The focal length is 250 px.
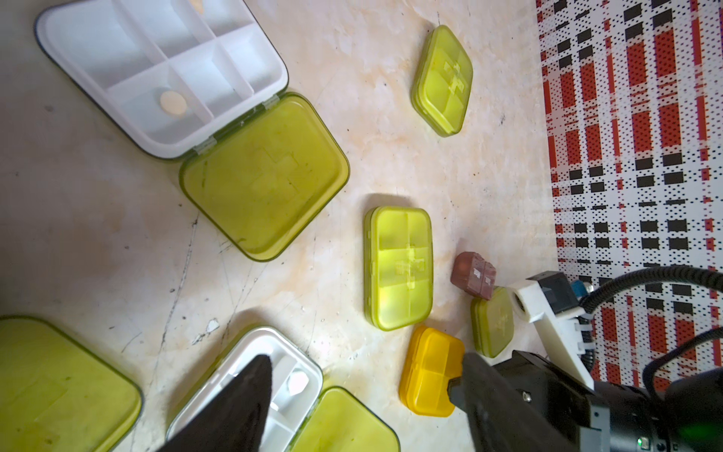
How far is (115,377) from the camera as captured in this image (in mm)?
121

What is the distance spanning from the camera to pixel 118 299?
124 millimetres

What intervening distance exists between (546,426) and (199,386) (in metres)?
0.159

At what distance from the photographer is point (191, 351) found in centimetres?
14.1

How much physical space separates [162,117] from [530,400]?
0.322m

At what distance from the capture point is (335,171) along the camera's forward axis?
0.651 ft

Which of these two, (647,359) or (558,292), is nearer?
(558,292)

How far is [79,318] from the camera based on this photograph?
116mm

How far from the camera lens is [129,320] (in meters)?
0.126

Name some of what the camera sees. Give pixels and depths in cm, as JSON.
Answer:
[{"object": "little brown box", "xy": [473, 276], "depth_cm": 28.2}, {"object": "small lime box", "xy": [492, 323], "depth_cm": 31.0}, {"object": "pale tablet", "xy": [173, 104], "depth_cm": 12.9}]

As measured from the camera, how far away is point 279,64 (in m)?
0.161

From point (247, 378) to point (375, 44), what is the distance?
0.256m

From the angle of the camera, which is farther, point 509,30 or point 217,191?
point 509,30

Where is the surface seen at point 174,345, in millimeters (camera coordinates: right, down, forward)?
(-102, 62, 136)

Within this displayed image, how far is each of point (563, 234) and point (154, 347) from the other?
0.724m

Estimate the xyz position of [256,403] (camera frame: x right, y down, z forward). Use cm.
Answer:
(-3.5, 5.5, 8.3)

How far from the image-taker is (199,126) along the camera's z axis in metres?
0.134

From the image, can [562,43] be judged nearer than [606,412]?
No
